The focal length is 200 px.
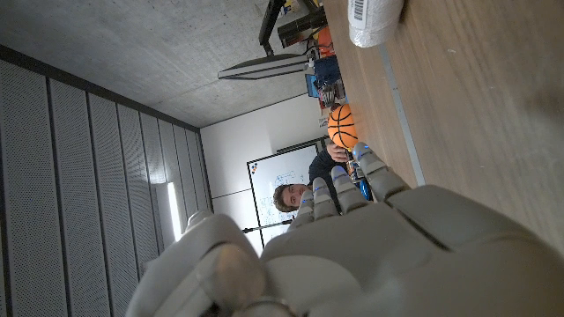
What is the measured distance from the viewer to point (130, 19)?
104.8 cm

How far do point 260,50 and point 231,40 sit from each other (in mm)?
230

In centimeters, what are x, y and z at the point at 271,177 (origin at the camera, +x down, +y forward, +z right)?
(9.0, 207.8, -11.8)

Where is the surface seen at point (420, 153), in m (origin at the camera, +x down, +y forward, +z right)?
(-0.015, 0.223, 0.157)

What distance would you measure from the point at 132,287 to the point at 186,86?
4.765 feet

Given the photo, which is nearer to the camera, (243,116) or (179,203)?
(179,203)

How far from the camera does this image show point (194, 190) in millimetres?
2185

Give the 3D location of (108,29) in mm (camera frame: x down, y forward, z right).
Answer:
(-700, 1070, -954)

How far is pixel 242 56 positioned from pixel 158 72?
2.094 feet

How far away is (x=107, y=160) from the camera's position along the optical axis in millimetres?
1377

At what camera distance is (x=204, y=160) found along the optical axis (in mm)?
2491

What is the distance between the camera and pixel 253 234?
87.49 inches

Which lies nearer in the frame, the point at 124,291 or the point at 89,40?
the point at 89,40

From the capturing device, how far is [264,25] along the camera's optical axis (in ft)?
2.833

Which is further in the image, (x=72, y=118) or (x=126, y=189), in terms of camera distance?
(x=126, y=189)

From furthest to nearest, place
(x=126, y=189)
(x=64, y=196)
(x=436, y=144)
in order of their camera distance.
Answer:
(x=126, y=189) > (x=64, y=196) > (x=436, y=144)

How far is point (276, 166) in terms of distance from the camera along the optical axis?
2070mm

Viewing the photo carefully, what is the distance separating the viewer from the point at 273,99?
227.7 centimetres

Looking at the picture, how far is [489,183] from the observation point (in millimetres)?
141

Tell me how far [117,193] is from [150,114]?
0.790 m

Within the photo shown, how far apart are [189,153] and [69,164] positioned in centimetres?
112.1

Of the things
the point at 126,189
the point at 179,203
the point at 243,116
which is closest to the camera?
the point at 126,189

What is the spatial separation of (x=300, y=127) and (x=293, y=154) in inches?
15.13
